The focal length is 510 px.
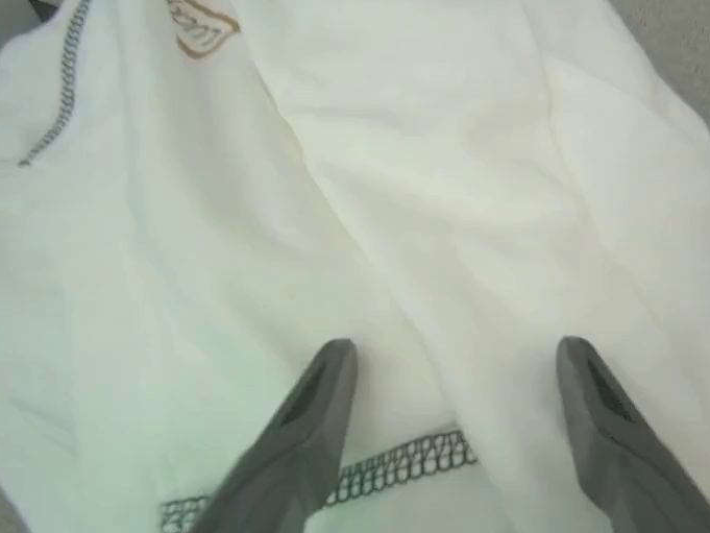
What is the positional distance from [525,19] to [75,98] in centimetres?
14.0

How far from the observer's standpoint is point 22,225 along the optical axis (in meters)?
0.17

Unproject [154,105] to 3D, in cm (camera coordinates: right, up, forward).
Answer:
(-5.2, 4.2, 15.3)

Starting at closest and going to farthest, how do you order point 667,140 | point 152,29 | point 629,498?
point 629,498 → point 667,140 → point 152,29

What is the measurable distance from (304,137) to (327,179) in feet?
0.06

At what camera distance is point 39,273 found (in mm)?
160

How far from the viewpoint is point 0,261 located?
6.56 inches

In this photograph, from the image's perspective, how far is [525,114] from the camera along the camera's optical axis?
14.2 cm

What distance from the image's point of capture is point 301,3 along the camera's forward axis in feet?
0.56

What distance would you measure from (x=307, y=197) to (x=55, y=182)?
7.5 centimetres

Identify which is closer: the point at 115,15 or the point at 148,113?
the point at 148,113

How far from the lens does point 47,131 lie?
0.603 ft

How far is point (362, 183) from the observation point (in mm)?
140

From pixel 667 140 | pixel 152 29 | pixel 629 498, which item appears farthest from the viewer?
pixel 152 29

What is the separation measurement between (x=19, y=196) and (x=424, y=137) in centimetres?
11.8

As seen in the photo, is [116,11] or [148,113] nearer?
[148,113]

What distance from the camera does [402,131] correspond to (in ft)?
0.46

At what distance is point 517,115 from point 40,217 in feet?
0.45

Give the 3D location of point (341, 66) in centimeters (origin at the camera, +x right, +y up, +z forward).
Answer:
(-0.4, 5.9, 16.0)

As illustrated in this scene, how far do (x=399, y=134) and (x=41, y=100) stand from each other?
0.12 meters

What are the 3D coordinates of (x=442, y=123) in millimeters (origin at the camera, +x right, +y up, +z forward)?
(23, 39, 140)

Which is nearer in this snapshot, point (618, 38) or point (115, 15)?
point (618, 38)

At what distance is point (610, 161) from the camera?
13.5cm
